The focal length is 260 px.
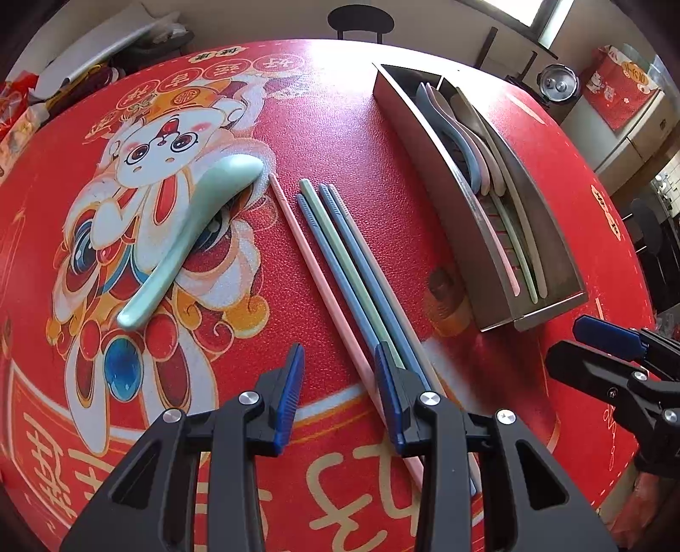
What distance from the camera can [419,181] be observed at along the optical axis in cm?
18.8

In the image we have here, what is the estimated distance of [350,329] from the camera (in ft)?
0.45

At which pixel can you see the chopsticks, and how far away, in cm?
[340, 271], 14.7 cm

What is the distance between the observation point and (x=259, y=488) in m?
0.10

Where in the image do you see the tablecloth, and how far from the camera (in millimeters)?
(446,140), 211 millimeters

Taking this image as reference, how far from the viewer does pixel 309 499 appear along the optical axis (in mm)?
102

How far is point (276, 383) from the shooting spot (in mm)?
91

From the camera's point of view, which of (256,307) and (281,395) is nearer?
(281,395)

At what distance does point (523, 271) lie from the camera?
16.8 centimetres

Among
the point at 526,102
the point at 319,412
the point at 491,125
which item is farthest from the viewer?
the point at 526,102

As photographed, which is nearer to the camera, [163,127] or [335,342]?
[335,342]

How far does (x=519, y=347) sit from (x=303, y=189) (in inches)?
7.29

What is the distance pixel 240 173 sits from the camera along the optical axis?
0.15m

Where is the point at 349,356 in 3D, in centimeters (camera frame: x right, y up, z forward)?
(0.6, -3.9, 13.4)

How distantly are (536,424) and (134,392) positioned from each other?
0.26 m

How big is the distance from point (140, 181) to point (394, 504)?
0.29 metres

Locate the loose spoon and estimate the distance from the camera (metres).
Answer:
(191, 234), 0.140 metres

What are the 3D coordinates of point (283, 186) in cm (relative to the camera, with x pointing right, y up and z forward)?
(-3.8, 6.7, 17.1)

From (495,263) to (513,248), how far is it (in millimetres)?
84

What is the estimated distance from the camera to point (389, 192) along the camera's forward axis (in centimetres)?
18.0
